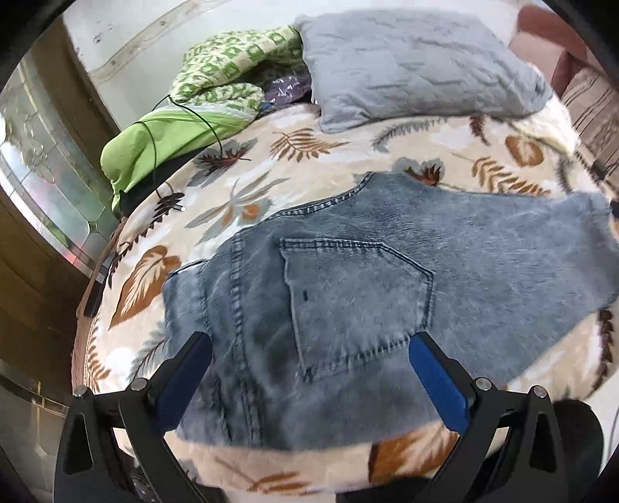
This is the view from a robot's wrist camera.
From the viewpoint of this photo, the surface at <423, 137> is 36.6 cm away.
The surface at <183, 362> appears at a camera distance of 8.1 cm.
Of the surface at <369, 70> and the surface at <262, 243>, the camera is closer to the surface at <262, 243>.
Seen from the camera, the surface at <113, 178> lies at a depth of 40.5 cm.
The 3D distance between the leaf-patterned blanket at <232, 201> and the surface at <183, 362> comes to 32.6 cm.
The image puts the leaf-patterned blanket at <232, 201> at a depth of 36.4 cm.
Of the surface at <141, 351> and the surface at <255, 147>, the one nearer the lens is the surface at <141, 351>.
